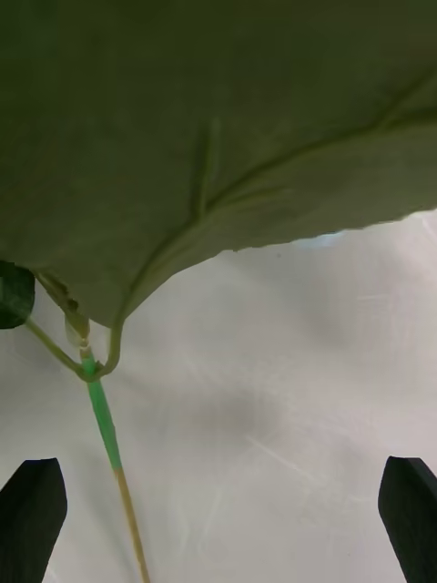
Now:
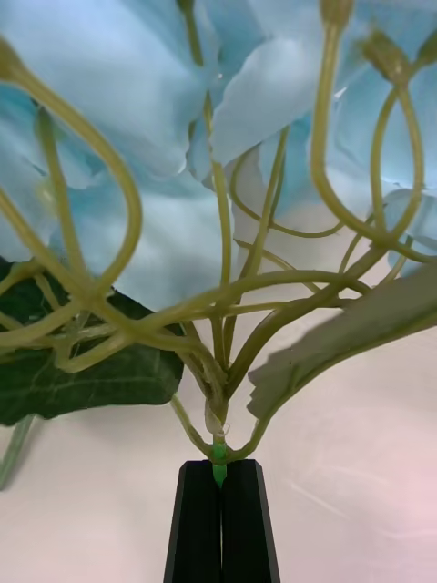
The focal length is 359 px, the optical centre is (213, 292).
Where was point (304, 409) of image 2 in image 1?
[286, 351]
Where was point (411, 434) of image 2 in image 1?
[406, 386]
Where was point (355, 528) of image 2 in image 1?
[330, 497]
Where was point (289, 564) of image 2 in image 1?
[250, 538]
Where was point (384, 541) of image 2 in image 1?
[360, 511]
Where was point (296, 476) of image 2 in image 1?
[268, 434]
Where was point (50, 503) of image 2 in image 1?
out of view
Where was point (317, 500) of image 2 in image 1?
[290, 463]
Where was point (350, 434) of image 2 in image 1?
[337, 385]
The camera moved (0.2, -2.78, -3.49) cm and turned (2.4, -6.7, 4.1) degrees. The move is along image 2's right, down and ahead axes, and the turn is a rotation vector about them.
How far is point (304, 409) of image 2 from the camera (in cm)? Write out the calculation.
Same point in image 1: (286, 351)
Lens distortion: small
Corrected for the turn = (286, 351) rotated by (-2.4, 6.7, -4.1) degrees = (337, 362)
Shift in y = 362 - 409 = -47 px
Pixels from centre = 362 - 292 = 70 px
Depth = (focal length * move down - pixels from centre * move ahead) / shift = (359 * (-2.78) - 70 * (-3.49)) / (-47) = (-998.02 - (-244.3)) / (-47) = -753.72 / (-47) = 16.0 cm
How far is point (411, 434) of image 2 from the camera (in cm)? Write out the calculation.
Same point in image 1: (406, 386)
Lens distortion: small
Corrected for the turn = (406, 386) rotated by (-2.4, 6.7, -4.1) degrees = (474, 393)
Shift in x = 474 - 411 = 63 px
Pixels from centre = 474 - 213 = 261 px
Depth = (focal length * move right - pixels from centre * move ahead) / shift = (359 * 0.2 - 261 * (-3.49)) / 63 = (71.8 - (-910.89)) / 63 = 982.69 / 63 = 15.6 cm
